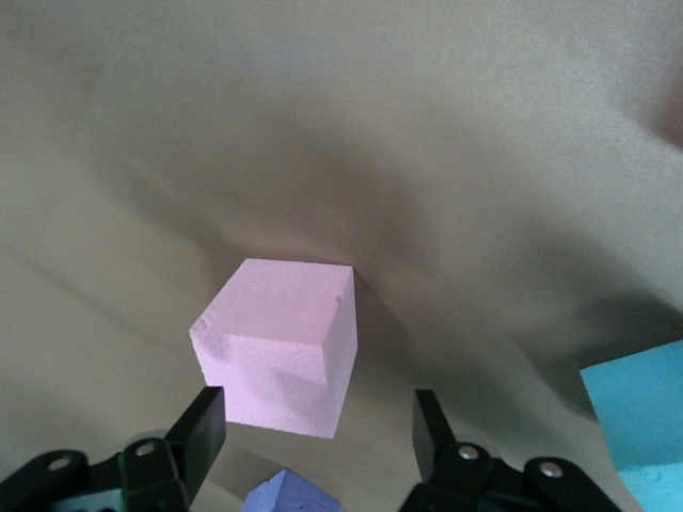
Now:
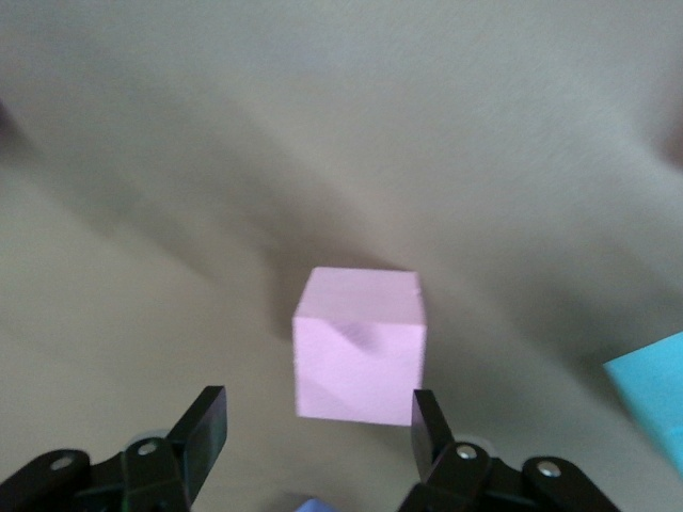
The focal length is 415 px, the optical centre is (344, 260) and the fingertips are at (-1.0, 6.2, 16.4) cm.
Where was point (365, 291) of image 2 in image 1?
[283, 294]
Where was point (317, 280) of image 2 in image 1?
[238, 278]
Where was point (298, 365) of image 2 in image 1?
[203, 373]
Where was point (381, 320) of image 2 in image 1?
[282, 337]
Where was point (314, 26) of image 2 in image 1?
out of view
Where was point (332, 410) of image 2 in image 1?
[246, 416]
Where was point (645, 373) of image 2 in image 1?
[622, 390]
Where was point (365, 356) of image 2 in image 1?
[269, 370]
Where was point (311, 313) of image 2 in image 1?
[209, 324]
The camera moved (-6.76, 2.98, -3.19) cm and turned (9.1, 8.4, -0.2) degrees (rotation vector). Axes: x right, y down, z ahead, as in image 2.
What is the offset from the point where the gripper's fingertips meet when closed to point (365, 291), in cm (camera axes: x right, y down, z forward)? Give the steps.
Same point in image 1: (283, 294)
Lens distortion: small
Corrected for the turn = (283, 294) rotated by (-9.1, -8.4, 0.2) degrees = (216, 364)
Parallax in x = 216 - 365 = -149 px
Pixels from centre = 216 - 344 = -128 px
Depth = (focal length * move right - pixels from centre * move ahead) / parallax = (415 * (-6.76) - (-128) * (-3.19)) / (-149) = (-2805.4 - 408.32) / (-149) = -3213.72 / (-149) = 21.6 cm
Right of the camera = (x - centre x) * depth / focal length = (365 - 344) * 21.6 / 415 = 1.1 cm
Down from the camera = (y - centre y) * depth / focal length = (291 - 260) * 21.6 / 415 = 1.6 cm
Offset = (right, down, depth) - fingertips = (1.1, 1.6, 21.6) - (-1.0, 6.2, 16.4) = (2.1, -4.6, 5.2) cm
Between the fingers? no
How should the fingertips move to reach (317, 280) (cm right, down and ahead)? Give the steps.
Same point in image 1: (238, 278)
Lens distortion: small
Corrected for the turn = (238, 278) rotated by (-9.1, -8.4, 0.2) degrees = (167, 347)
Parallax in x = 167 - 317 = -150 px
Pixels from centre = 167 - 344 = -177 px
Depth = (focal length * move right - pixels from centre * move ahead) / parallax = (415 * (-6.76) - (-177) * (-3.19)) / (-150) = (-2805.4 - 564.63) / (-150) = -3370.03 / (-150) = 22.5 cm
Right of the camera = (x - centre x) * depth / focal length = (317 - 344) * 22.5 / 415 = -1.5 cm
Down from the camera = (y - centre y) * depth / focal length = (280 - 260) * 22.5 / 415 = 1.1 cm
Offset = (right, down, depth) - fingertips = (-1.5, 1.1, 22.5) - (-1.0, 6.2, 16.4) = (-0.5, -5.1, 6.1) cm
Between the fingers? no
